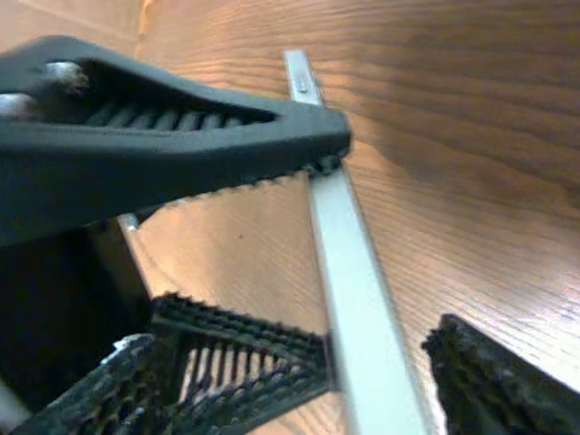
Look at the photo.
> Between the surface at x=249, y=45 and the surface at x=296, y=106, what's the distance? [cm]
approximately 33.4 cm
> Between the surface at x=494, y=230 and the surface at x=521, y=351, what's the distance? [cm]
approximately 5.2 cm
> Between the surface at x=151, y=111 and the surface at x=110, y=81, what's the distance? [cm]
approximately 1.2 cm
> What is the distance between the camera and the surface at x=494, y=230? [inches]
approximately 7.0 in
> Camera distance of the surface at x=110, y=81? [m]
approximately 0.091 m
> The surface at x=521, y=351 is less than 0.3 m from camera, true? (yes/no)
yes
